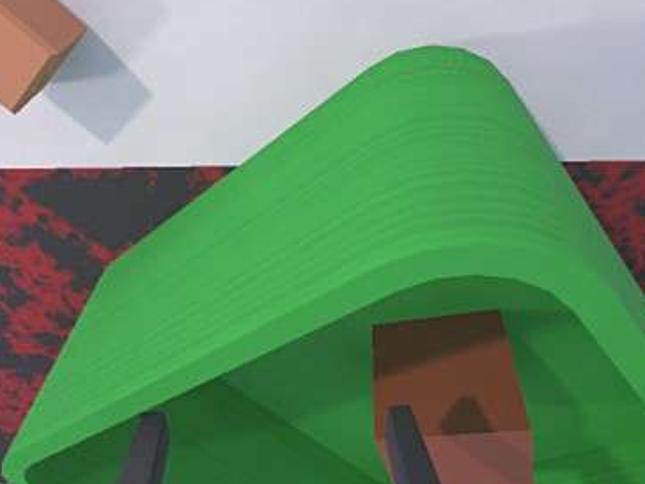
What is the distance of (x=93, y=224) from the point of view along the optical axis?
20.4 centimetres

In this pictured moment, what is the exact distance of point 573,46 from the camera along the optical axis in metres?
0.149

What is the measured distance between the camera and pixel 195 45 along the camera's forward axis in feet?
0.503

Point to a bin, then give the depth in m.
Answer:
[303,408], 0.284 m

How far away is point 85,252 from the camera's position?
21.6 centimetres

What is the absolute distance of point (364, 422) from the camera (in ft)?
0.952

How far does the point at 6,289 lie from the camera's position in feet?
0.773

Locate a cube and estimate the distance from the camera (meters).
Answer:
(458, 401), 0.193 meters

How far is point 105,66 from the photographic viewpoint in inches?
6.27

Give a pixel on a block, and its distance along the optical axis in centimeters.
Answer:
(16, 43), 13.3 centimeters
